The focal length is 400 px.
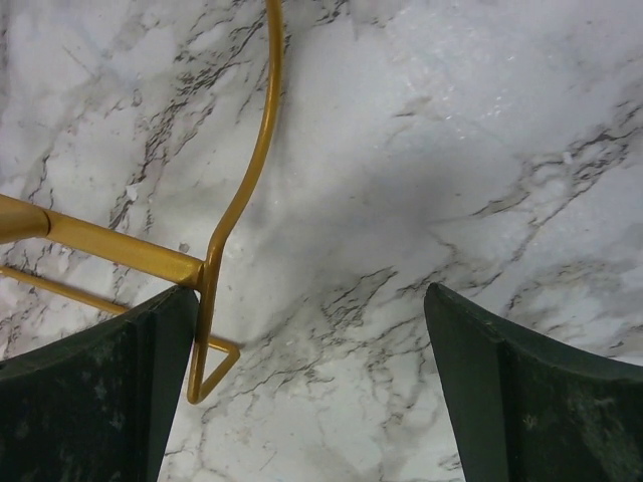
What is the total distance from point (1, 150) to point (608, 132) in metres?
0.280

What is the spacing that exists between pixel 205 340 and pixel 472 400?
96mm

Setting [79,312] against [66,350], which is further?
[79,312]

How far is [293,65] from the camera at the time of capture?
0.162 m

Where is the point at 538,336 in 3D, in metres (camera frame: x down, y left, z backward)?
(0.022, -0.050, -0.092)

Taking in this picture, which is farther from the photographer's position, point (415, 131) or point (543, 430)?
point (415, 131)

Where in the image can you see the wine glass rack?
(267, 101)

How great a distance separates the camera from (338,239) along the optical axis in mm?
174

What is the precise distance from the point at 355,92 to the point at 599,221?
10.7 cm

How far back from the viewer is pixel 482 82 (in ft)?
0.485

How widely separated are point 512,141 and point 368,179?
5.7 centimetres

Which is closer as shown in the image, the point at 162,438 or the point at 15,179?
the point at 162,438

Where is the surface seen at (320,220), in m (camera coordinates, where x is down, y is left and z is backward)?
(-0.010, 0.002, -0.174)

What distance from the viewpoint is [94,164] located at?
193mm

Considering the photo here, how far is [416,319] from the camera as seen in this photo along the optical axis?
0.571 ft

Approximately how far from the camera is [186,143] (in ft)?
0.590

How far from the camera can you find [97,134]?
189 mm

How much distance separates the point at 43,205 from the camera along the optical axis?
0.675 feet
